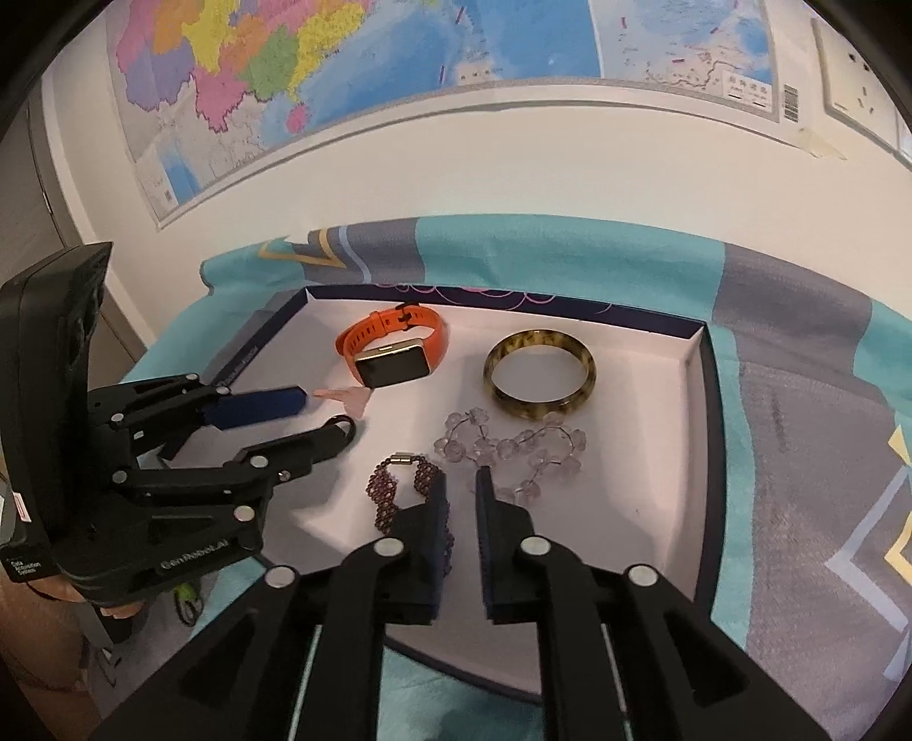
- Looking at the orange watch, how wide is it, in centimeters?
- 6 centimeters
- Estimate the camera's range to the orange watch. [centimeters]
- 20 centimeters
